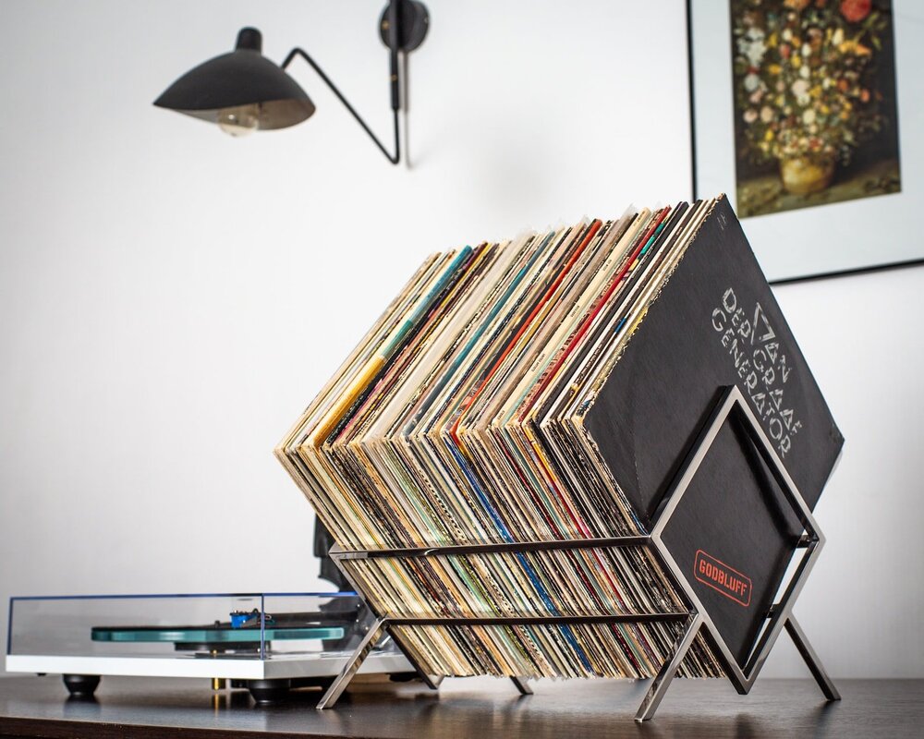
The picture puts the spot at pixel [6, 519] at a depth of 3.39 metres.
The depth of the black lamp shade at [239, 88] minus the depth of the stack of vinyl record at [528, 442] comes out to 1.12 metres.
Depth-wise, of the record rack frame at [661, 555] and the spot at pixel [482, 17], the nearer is the record rack frame at [661, 555].
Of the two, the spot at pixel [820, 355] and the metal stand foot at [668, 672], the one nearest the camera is the metal stand foot at [668, 672].
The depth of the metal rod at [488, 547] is 1.42 metres.
